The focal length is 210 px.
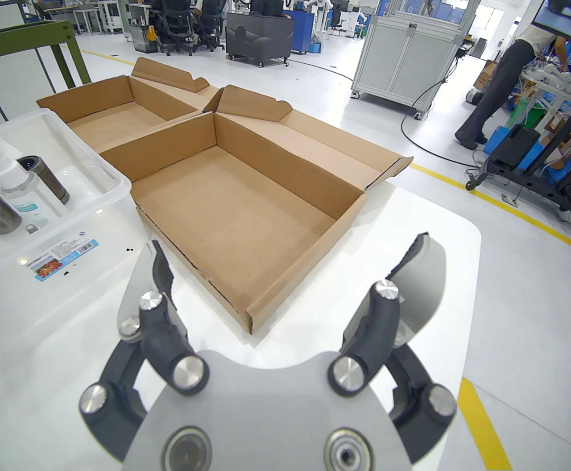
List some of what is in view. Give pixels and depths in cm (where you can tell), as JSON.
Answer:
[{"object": "bin", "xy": [88, 161]}, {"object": "dark cylinder", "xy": [46, 177], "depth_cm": 28.2}, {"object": "bottle", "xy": [19, 192]}]

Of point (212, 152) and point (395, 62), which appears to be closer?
point (212, 152)

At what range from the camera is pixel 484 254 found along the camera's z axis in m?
1.13

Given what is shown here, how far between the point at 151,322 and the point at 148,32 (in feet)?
16.89

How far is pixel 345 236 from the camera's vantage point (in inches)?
12.33

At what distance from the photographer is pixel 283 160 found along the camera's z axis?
34.8 centimetres

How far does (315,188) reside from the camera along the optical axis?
1.088 ft

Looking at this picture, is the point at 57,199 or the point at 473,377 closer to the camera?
the point at 57,199

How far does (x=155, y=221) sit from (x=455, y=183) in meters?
2.01

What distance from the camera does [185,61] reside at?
10.298 feet

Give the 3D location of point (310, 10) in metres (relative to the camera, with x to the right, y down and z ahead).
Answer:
(0.662, -4.421, 4.031)

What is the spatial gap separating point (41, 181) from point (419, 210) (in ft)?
1.96

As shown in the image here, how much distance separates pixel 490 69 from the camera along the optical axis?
3.23m

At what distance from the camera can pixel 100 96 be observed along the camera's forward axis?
49.2 centimetres

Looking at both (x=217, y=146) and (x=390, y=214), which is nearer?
(x=390, y=214)

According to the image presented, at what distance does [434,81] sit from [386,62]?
0.59 meters

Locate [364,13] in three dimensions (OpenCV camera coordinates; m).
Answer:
(2.327, -5.767, 5.261)

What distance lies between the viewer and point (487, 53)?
13.442 feet
